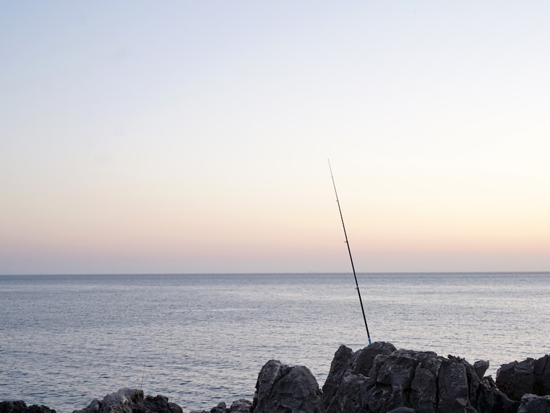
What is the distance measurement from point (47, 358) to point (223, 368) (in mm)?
11884

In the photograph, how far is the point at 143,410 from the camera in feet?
52.8

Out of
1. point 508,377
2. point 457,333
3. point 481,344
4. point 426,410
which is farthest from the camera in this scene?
point 457,333

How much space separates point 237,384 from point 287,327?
24188mm

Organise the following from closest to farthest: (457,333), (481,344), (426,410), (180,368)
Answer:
(426,410), (180,368), (481,344), (457,333)

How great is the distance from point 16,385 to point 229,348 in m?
14.3

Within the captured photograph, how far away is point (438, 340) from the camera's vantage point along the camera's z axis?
41.2m

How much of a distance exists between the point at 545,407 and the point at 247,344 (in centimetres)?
2968

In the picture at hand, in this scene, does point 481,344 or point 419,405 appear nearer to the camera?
point 419,405

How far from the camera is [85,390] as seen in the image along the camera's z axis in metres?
26.5

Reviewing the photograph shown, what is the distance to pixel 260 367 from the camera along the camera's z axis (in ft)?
101

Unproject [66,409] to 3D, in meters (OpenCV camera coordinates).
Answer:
(-8.27, 8.06, 23.20)

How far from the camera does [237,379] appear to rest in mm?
28143

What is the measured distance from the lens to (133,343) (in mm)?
42264

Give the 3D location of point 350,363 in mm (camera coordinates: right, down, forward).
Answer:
(1982, 4135, 15505)

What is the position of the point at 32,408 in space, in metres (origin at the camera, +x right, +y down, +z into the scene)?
(-7.60, 6.34, 18.31)

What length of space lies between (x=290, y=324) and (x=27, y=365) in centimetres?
2595

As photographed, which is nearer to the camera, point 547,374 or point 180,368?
point 547,374

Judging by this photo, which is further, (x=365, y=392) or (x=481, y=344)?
(x=481, y=344)

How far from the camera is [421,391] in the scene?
12540 millimetres

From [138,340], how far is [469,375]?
1360 inches

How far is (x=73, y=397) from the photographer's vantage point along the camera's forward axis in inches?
996

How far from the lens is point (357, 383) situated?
43.1 ft
